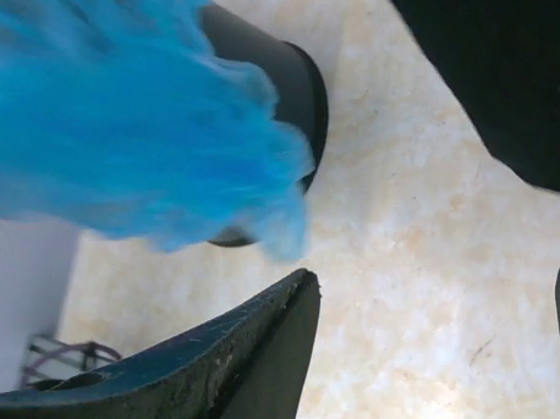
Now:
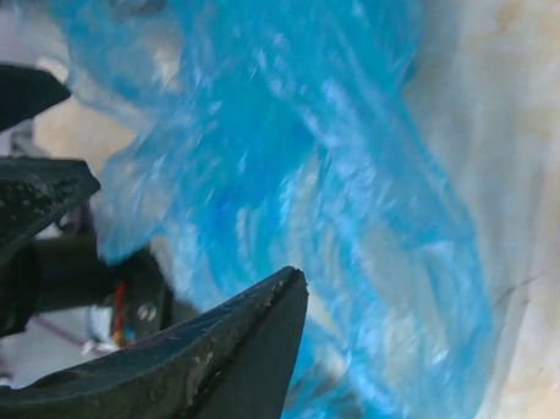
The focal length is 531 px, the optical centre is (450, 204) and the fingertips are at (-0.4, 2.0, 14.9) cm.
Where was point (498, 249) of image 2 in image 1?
[470, 326]
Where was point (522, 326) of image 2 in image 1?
[488, 370]
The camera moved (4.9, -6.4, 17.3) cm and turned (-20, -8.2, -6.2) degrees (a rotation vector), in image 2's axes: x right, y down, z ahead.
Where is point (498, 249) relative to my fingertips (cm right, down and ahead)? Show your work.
In image 1: (470, 326)
Lens distortion: small
Without the rotation = (470, 326) rotated by (20, 8.2, 6.2) degrees = (543, 144)
Parallax in y = 144 - 249 = -105 px
Pixels from centre = 144 - 204 = -60 px
Depth = (focal length * move down - pixels from centre * move ahead) / parallax = (531 * (-6.4) - (-60) * 17.3) / (-105) = (-3398.4 - (-1038)) / (-105) = -2360.4 / (-105) = 22.5 cm
Right of the camera = (x - centre x) * depth / focal length = (498 - 450) * 22.5 / 531 = 2.0 cm
Down from the camera = (y - centre y) * depth / focal length = (249 - 204) * 22.5 / 531 = 1.9 cm
From the fingertips = (right, down, depth) - fingertips = (2.0, 1.9, 22.5) - (-0.4, 2.0, 14.9) = (2.4, -0.1, 7.6) cm
Between the fingers? no
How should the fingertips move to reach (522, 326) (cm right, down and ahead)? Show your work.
In image 1: (488, 370)
Lens distortion: small
Without the rotation = (488, 370) rotated by (20, 8.2, 6.2) degrees = (555, 188)
Parallax in y = 188 - 326 = -138 px
Pixels from centre = 188 - 204 = -16 px
Depth = (focal length * move down - pixels from centre * move ahead) / parallax = (531 * (-6.4) - (-16) * 17.3) / (-138) = (-3398.4 - (-276.8)) / (-138) = -3121.6 / (-138) = 22.6 cm
Right of the camera = (x - centre x) * depth / focal length = (522 - 450) * 22.6 / 531 = 3.1 cm
Down from the camera = (y - centre y) * depth / focal length = (326 - 204) * 22.6 / 531 = 5.2 cm
From the fingertips = (right, down, depth) - fingertips = (3.1, 5.2, 22.6) - (-0.4, 2.0, 14.9) = (3.5, 3.2, 7.7) cm
Between the fingers? no
